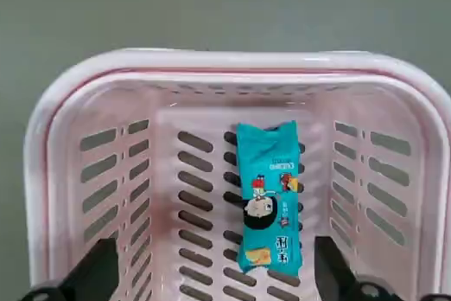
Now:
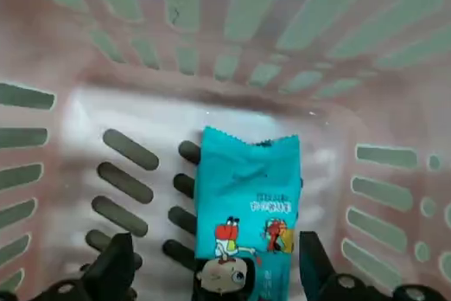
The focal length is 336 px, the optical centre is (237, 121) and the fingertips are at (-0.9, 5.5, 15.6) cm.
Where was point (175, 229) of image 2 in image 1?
[229, 185]
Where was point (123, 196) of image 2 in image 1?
[194, 169]
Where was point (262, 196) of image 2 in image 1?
[275, 161]
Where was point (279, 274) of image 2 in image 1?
[291, 203]
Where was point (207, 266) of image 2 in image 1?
[250, 203]
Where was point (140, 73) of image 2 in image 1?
[193, 96]
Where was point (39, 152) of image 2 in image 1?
[147, 152]
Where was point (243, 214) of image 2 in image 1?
[266, 172]
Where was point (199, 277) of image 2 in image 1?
[246, 209]
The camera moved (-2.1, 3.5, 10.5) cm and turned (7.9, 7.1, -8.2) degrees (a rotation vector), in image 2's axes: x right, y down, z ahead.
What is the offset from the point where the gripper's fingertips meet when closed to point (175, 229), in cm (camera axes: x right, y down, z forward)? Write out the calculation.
In image 1: (229, 185)
Lens distortion: small
With the camera's turn undone = (229, 185) rotated by (-7.9, -7.1, 8.2) degrees = (173, 231)
Shift in x = 173 - 175 = -2 px, too small to triangulate
Depth ~ 18.3 cm
Right of the camera = (x - centre x) * depth / focal length = (175 - 237) * 18.3 / 336 = -3.4 cm
Down from the camera = (y - centre y) * depth / focal length = (229 - 121) * 18.3 / 336 = 5.9 cm
Offset = (right, down, depth) - fingertips = (-3.4, 5.9, 18.3) - (-0.9, 5.5, 15.6) = (-2.5, 0.4, 2.7) cm
Would the fingertips close on that exact spot? no
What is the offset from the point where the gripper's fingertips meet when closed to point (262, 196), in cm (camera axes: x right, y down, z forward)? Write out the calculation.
In image 1: (275, 161)
Lens distortion: small
With the camera's turn undone = (275, 161) rotated by (-7.9, -7.1, 8.2) degrees = (224, 211)
Shift in x = 224 - 262 = -38 px
Pixels from centre = 224 - 237 = -13 px
Depth = (focal length * move right - pixels from centre * move ahead) / shift = (336 * (-2.1) - (-13) * 10.5) / (-38) = (-705.6 - (-136.5)) / (-38) = -569.1 / (-38) = 15.0 cm
Right of the camera = (x - centre x) * depth / focal length = (262 - 237) * 15.0 / 336 = 1.1 cm
Down from the camera = (y - centre y) * depth / focal length = (196 - 121) * 15.0 / 336 = 3.3 cm
Offset = (right, down, depth) - fingertips = (1.1, 3.3, 15.0) - (-0.9, 5.5, 15.6) = (2.0, -2.2, -0.6) cm
Would the fingertips close on that exact spot? no
